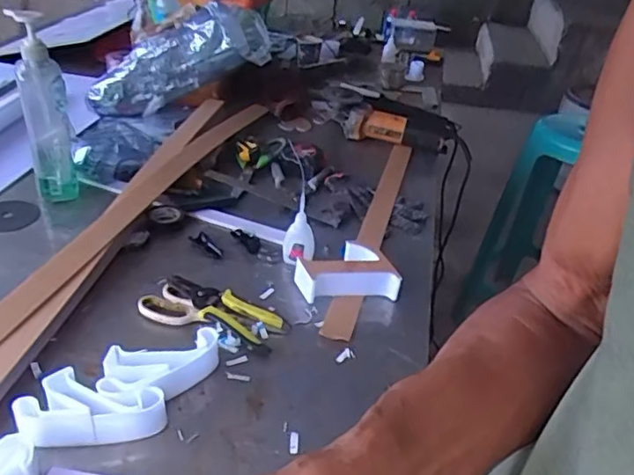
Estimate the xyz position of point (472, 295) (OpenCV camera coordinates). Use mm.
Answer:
(554, 209, 2081)

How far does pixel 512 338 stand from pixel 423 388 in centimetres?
8.8

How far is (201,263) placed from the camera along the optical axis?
84.2 cm

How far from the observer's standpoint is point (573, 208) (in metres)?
0.324

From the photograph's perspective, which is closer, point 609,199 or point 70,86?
point 609,199

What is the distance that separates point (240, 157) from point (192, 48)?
271mm

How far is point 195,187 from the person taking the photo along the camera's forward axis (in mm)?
990

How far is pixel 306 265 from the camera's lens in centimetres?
79.7

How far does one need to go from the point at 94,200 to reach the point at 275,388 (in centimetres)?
52.5

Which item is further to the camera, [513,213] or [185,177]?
[513,213]

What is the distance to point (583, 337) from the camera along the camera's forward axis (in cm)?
37.3

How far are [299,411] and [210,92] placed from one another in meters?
0.892

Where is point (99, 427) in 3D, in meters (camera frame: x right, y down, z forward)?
(-0.208, 0.182, 0.560)

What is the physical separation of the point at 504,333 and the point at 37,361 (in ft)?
1.743

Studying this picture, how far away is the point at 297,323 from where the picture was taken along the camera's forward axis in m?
0.752

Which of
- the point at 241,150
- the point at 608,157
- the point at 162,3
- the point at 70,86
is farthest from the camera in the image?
the point at 162,3

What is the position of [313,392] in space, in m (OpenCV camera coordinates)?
(-0.004, 0.177, 0.667)

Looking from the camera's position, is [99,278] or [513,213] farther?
[513,213]

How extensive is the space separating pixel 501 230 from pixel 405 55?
24.83 inches

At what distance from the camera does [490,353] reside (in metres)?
0.347

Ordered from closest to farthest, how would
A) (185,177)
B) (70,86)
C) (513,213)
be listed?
(185,177) < (70,86) < (513,213)

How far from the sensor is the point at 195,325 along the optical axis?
0.734 metres

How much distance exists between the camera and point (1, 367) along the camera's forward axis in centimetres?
63.9
